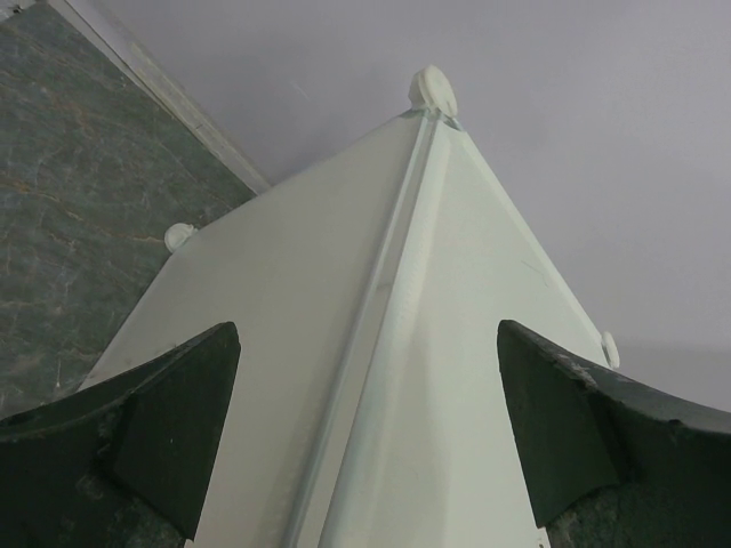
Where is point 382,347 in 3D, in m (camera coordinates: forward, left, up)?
(0.162, -0.003, -0.027)

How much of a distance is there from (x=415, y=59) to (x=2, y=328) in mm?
404

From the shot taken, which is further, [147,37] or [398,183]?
[147,37]

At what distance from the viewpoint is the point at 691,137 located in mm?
406

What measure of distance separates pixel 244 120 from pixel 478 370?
0.409 metres

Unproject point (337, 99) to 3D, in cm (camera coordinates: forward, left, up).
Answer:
(46.1, 3.6, 18.0)

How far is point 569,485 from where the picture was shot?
95 mm

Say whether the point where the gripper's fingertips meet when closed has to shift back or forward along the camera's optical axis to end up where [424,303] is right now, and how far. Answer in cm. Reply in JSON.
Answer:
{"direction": "forward", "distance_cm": 4.7}

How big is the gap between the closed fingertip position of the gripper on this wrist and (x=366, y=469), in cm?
4.3

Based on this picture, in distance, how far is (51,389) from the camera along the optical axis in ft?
1.114

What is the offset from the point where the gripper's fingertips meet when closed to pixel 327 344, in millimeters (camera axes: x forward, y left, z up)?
(22, 15, -8)

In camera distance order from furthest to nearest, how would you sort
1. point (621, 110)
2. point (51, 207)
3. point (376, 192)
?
point (621, 110) > point (51, 207) > point (376, 192)

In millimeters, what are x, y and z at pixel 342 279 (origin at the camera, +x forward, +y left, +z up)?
(193, 13, -3)

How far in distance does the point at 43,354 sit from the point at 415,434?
12.75 inches

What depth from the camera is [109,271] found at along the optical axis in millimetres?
396

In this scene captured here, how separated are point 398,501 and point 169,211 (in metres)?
0.404

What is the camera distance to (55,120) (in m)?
0.396

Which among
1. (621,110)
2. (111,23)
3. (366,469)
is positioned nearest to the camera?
(366,469)

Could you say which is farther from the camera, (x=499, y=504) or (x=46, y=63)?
(x=46, y=63)

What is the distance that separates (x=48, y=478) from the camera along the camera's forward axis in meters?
0.062

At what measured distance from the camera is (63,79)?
411 millimetres

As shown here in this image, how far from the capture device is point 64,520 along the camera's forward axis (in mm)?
67

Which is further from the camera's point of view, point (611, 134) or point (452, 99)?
point (611, 134)

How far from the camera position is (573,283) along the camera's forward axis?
0.577 meters

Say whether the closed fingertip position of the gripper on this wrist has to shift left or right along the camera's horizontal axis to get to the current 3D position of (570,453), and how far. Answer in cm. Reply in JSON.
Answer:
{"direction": "right", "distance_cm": 4.4}

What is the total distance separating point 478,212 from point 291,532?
8.16 inches

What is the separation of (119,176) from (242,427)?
0.359 m
